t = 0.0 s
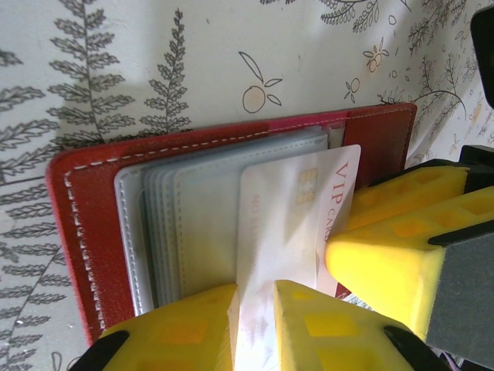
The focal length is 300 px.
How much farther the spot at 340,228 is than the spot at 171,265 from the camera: 4.4 cm.
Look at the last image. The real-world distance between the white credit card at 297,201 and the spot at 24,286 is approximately 7.4 cm.
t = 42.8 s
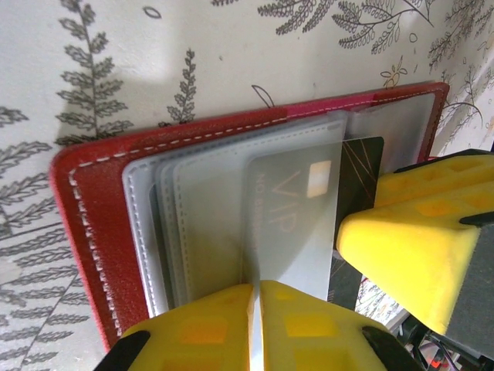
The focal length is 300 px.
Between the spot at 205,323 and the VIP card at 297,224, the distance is 4.1 cm.
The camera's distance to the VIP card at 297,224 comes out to 9.5 cm.
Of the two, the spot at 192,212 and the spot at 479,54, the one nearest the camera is the spot at 192,212.
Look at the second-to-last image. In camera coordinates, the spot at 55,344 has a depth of 7.4 cm.
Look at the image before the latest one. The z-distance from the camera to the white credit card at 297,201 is 9.8 cm.
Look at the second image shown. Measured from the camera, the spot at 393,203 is 11.0 cm away.
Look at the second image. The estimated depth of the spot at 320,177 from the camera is 9.3 cm.
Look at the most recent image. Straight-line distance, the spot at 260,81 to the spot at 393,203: 6.9 cm.
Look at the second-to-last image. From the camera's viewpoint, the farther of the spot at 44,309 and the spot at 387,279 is the spot at 387,279.
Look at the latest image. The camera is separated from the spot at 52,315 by 6.7 cm.
